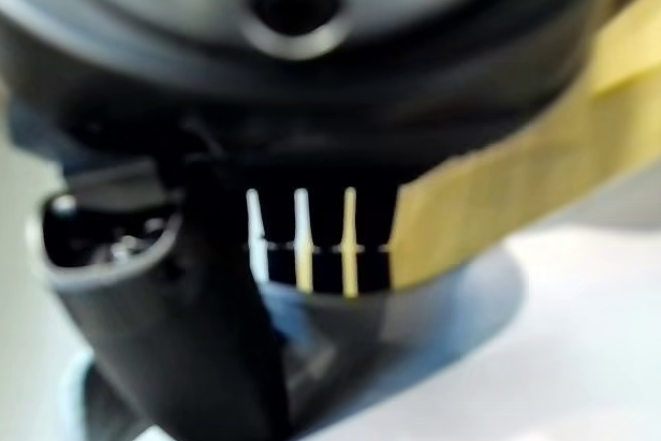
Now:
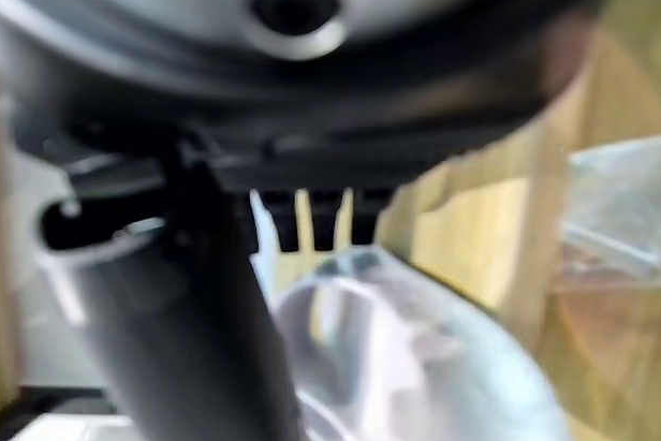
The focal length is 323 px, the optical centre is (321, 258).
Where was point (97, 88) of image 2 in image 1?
on the gripper
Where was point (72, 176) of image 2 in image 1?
on the gripper
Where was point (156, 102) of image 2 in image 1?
on the gripper
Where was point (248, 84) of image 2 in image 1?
on the gripper
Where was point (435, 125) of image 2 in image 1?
on the gripper
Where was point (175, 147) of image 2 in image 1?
on the gripper
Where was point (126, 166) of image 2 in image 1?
on the gripper
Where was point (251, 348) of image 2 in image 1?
on the gripper
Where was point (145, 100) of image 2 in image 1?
on the gripper
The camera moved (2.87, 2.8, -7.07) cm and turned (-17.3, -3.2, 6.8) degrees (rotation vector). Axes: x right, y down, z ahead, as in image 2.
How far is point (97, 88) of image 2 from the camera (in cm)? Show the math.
Match in image 1: it moves with the camera, so can't triangulate
Estimated depth ≈ 4.3 cm
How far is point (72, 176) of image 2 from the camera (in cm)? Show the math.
Match in image 1: it moves with the camera, so can't triangulate
Estimated depth ≈ 5.1 cm
